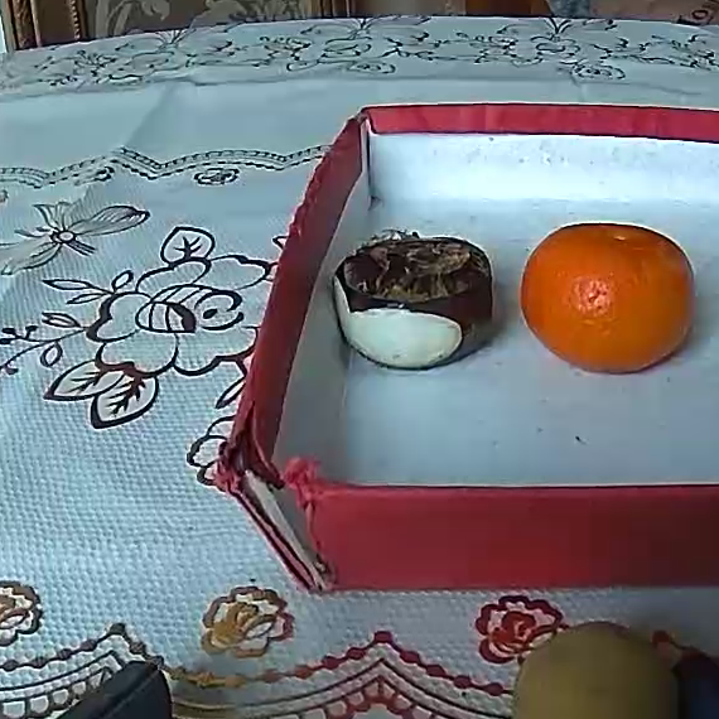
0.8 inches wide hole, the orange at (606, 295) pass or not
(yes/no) no
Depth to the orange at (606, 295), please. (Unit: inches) approximately 8.8 inches
